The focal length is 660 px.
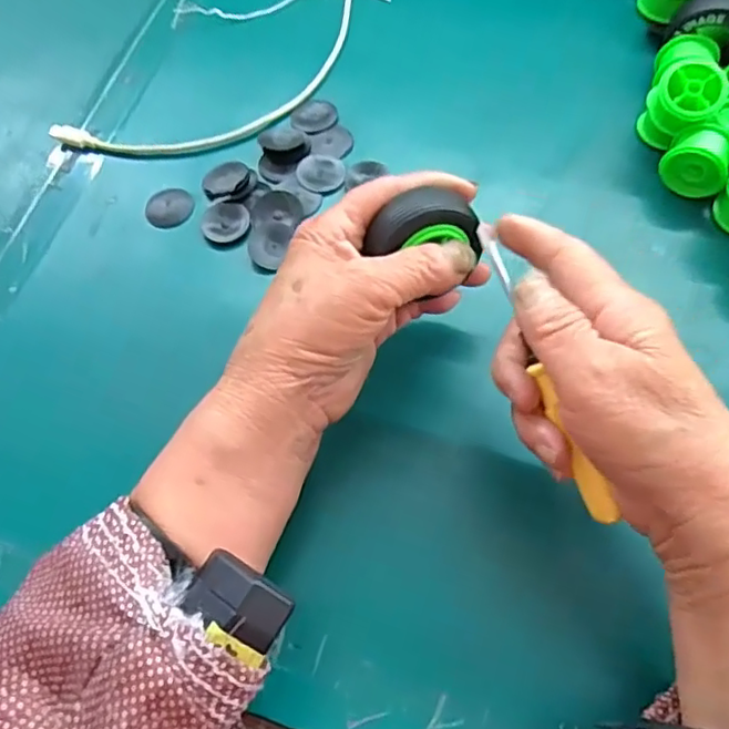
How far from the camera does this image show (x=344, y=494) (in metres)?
0.30

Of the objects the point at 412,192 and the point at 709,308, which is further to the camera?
the point at 709,308

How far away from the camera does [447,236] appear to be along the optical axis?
0.899ft

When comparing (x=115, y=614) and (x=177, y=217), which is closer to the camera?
(x=115, y=614)

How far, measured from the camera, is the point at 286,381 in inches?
9.75

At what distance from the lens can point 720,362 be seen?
324 millimetres

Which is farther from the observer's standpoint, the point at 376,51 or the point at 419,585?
the point at 376,51

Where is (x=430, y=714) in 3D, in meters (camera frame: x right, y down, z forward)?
(0.025, 0.134, 0.252)

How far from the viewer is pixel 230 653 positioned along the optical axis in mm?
196

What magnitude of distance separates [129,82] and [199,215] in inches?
4.96

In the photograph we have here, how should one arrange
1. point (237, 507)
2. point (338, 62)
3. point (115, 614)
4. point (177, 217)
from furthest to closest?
point (338, 62) → point (177, 217) → point (237, 507) → point (115, 614)

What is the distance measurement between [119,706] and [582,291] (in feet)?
0.67

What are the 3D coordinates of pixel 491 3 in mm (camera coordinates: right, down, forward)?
(88, -249, 459)

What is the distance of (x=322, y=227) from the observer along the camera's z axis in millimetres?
271

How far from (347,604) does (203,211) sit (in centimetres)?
23.0

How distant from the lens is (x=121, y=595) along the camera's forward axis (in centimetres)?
21.2

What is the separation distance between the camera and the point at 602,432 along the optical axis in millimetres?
211

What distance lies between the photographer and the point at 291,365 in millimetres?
247

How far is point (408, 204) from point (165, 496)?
0.495 feet

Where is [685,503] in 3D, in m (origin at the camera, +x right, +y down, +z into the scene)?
(0.099, 0.043, 0.204)

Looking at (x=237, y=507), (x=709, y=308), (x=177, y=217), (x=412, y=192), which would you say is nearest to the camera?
(x=237, y=507)

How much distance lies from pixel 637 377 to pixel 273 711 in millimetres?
183

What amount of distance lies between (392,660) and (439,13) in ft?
1.34
